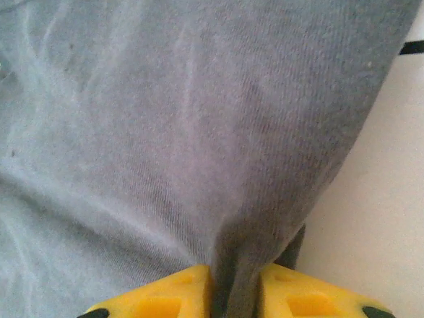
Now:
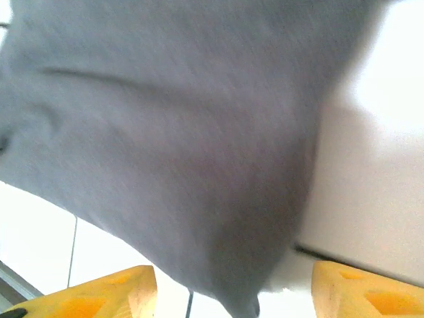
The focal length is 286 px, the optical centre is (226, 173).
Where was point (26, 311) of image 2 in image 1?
on the gripper
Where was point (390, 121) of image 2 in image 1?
out of view
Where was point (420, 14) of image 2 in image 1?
out of view
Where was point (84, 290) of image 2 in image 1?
on the gripper
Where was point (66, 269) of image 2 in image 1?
out of view
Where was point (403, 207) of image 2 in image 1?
out of view
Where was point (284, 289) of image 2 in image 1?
out of view
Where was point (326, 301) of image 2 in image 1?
on the gripper
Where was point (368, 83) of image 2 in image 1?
out of view
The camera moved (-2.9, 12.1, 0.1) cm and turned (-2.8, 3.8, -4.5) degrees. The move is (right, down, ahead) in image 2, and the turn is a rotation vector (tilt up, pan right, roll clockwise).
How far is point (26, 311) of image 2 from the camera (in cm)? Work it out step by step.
In image 1: it moves with the camera, so can't triangulate
Depth ≈ 6.4 cm
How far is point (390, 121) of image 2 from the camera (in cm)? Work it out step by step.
In image 1: out of view, so can't triangulate
Depth ≈ 10.0 cm
